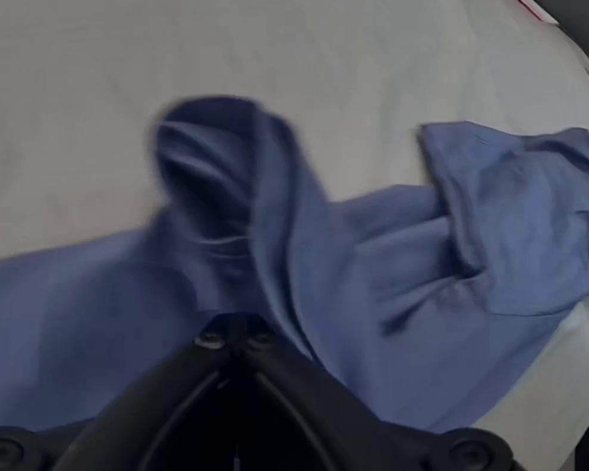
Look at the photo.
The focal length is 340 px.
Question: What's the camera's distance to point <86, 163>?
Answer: approximately 6.2 inches

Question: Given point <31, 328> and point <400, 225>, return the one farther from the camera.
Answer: point <400, 225>

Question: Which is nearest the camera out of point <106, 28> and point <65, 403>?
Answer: point <65, 403>

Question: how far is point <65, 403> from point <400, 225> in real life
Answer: approximately 7.8 inches

